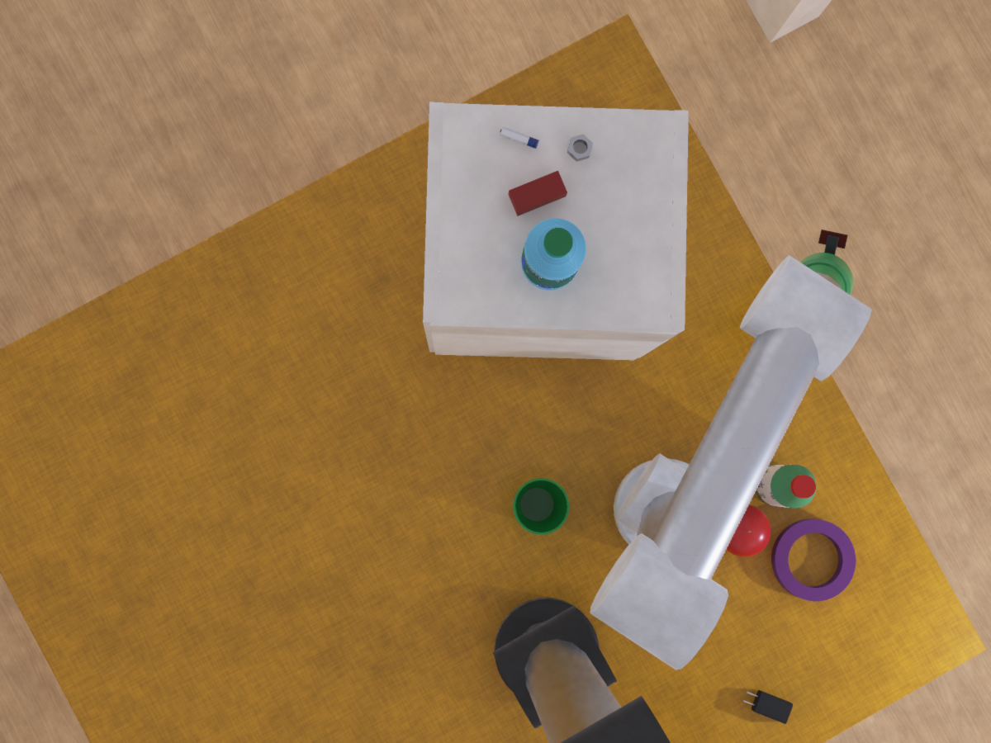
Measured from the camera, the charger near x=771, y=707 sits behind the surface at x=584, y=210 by 0.34 m.
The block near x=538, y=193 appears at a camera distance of 1.62 m.
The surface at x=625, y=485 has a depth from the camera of 1.99 m.
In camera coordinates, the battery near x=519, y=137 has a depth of 1.63 m.
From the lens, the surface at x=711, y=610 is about 1.58 m away.
